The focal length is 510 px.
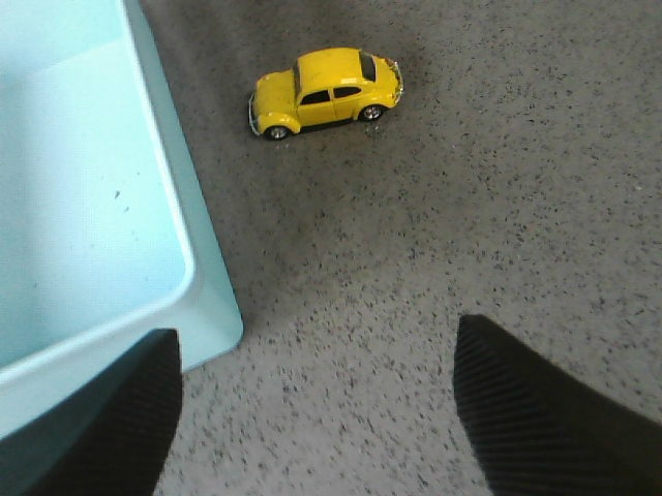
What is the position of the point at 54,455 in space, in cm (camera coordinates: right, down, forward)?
(-3.7, 3.1, 6.8)

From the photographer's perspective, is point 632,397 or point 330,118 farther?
point 330,118

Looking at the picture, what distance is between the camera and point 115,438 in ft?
0.265

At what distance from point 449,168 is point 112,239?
235 mm

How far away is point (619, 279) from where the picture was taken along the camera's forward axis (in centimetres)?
28.6

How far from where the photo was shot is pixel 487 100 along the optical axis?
35.7 cm

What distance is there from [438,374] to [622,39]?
10.81 inches

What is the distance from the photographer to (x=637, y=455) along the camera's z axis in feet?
0.211

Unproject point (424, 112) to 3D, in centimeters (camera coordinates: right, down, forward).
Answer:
(6.6, -8.1, 36.3)

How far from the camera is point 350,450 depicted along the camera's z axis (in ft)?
0.880

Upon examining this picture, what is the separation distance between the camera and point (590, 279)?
289mm

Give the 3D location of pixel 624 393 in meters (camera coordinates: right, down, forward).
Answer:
(0.149, 0.085, 0.260)

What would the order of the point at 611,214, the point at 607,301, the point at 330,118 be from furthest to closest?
the point at 330,118, the point at 611,214, the point at 607,301

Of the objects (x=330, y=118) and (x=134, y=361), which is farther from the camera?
(x=330, y=118)

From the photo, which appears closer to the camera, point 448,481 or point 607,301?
point 448,481

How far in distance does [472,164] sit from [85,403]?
295mm

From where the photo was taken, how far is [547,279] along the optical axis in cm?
29.3

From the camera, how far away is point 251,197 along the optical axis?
1.158ft

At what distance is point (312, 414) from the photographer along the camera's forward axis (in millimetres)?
279

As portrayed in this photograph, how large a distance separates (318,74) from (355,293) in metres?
0.150

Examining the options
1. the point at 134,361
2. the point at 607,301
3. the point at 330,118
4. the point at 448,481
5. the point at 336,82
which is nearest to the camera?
the point at 134,361

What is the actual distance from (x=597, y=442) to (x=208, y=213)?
30.8cm
